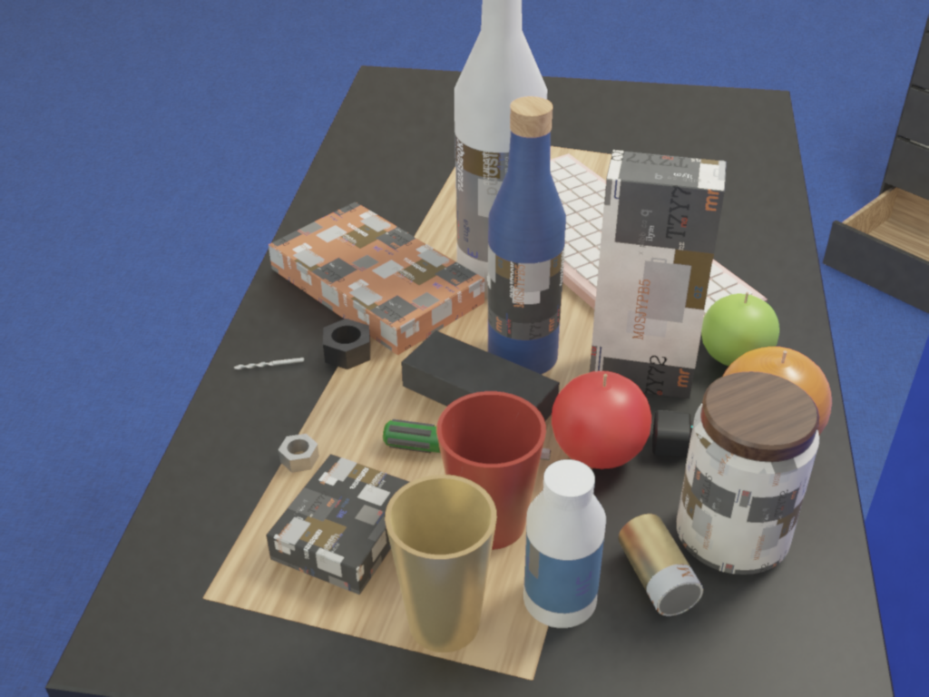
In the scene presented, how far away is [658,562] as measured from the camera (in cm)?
71.0

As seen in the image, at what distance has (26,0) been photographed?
3564 mm

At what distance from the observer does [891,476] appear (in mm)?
1619

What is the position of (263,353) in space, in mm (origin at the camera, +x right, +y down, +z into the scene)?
(-171, 4, 926)

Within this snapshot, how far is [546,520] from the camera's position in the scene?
0.66m

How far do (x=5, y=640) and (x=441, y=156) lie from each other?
1045mm

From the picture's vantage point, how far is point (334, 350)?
900 millimetres

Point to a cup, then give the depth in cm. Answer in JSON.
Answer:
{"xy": [442, 579], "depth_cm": 63.5}

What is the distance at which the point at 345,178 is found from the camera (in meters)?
1.15

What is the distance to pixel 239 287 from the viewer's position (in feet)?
7.67

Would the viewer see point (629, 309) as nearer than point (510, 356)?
Yes

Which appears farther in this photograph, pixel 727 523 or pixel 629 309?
pixel 629 309

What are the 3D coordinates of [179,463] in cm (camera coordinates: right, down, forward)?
(-21.7, 8.7, 82.7)

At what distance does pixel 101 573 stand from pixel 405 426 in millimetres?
1108

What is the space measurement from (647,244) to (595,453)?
156 millimetres

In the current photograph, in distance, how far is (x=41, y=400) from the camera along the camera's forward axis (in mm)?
2063

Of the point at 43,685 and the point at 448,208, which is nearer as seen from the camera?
the point at 448,208

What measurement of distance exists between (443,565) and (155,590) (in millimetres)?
229
